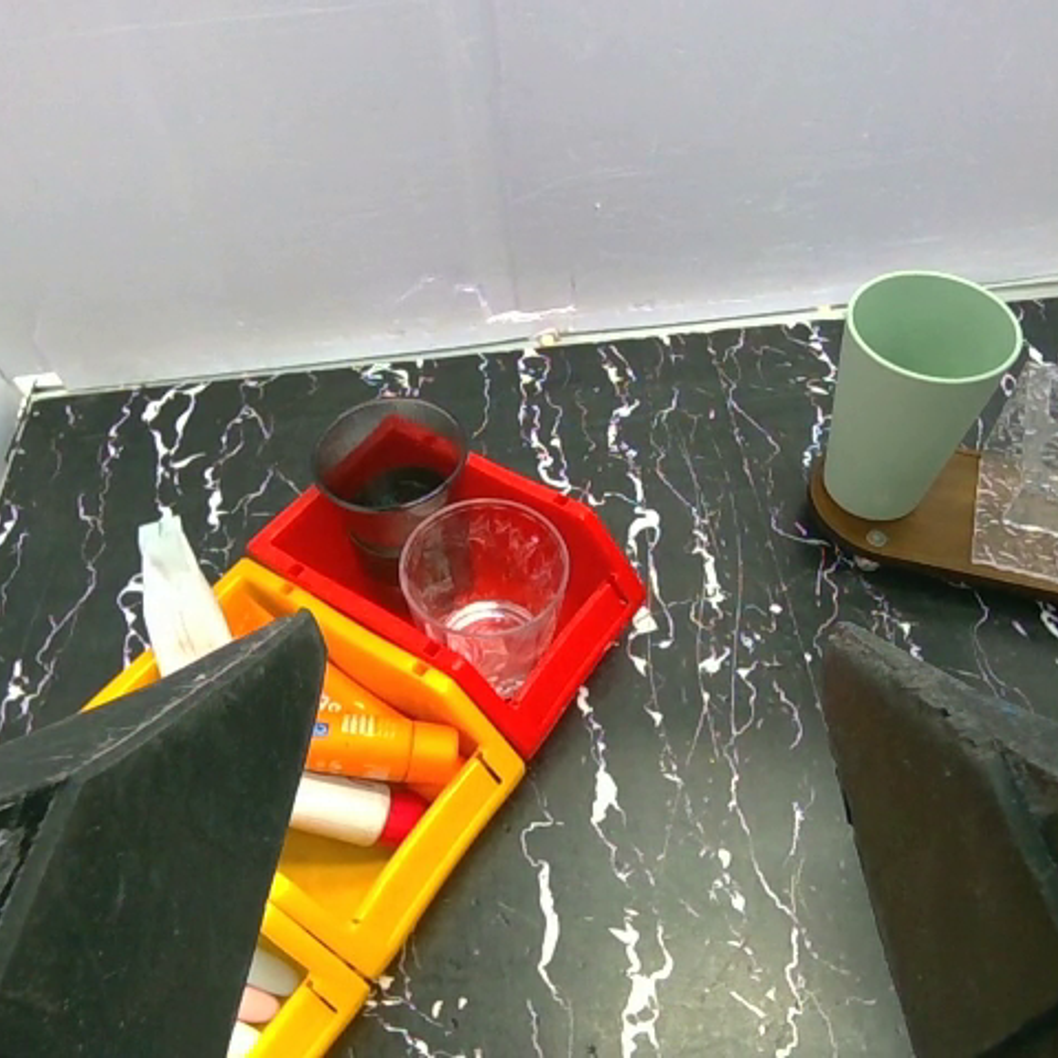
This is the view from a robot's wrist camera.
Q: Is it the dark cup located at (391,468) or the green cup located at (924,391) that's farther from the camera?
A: The dark cup.
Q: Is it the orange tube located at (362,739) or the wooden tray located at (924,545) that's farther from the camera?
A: The wooden tray.
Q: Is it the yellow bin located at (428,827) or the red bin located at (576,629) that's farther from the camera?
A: The red bin.
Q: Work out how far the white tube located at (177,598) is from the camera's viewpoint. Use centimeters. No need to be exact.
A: 41 centimetres.
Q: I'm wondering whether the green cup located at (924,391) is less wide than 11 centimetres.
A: Yes.
